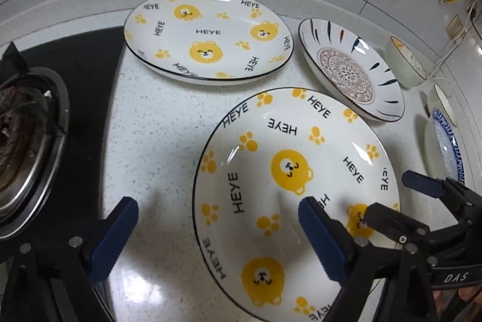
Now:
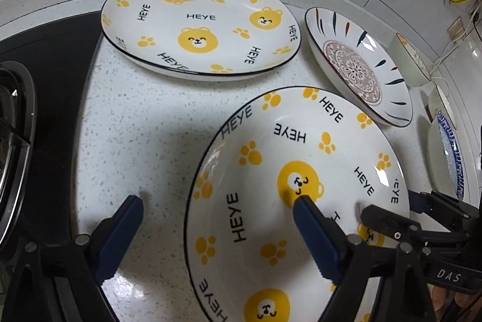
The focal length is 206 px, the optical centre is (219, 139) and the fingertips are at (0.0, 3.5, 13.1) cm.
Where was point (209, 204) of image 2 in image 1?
[213, 179]
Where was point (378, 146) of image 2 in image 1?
[365, 138]
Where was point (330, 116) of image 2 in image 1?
[318, 113]
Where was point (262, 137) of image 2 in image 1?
[257, 129]
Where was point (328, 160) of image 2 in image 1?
[317, 150]
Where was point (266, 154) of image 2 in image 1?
[261, 143]
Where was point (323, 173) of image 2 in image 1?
[313, 161]
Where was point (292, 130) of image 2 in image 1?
[284, 124]
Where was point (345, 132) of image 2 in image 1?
[333, 126]
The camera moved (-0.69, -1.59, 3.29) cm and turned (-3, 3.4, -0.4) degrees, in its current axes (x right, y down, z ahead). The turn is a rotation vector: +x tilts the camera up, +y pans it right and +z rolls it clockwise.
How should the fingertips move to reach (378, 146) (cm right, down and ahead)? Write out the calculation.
In image 1: (365, 138)
Lens distortion: too large to triangulate
Depth ≈ 14.8 cm
Right of the camera ≈ 14.6 cm
Down from the camera ≈ 0.6 cm
Offset = (right, down, depth) − fingertips = (14.6, 0.6, 14.8) − (0.0, 3.5, 13.1) = (14.6, -2.9, 1.7) cm
Is that point where the fingertips would close? no
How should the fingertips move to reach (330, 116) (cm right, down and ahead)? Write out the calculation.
In image 1: (318, 113)
Lens distortion: noticeable, but triangulation still works here
Corrected for the turn = (318, 113) rotated by (3, -3.4, 0.4) degrees = (304, 103)
Disparity in x = 304 − 330 = -26 px
Pixels from centre = 304 − 219 = 85 px
Depth = (focal length × move right − pixels from centre × move ahead) ÷ disparity = (206 × (-0.69) − 85 × 3.29) ÷ (-26) = (-142.14 − 279.65) ÷ (-26) = -421.79 ÷ (-26) = 16.2 cm
Right of the camera ≈ 9.8 cm
Down from the camera ≈ -2.0 cm
Offset = (right, down, depth) − fingertips = (9.8, -2.0, 16.2) − (0.0, 3.5, 13.1) = (9.8, -5.5, 3.1) cm
Is that point where the fingertips would close? no
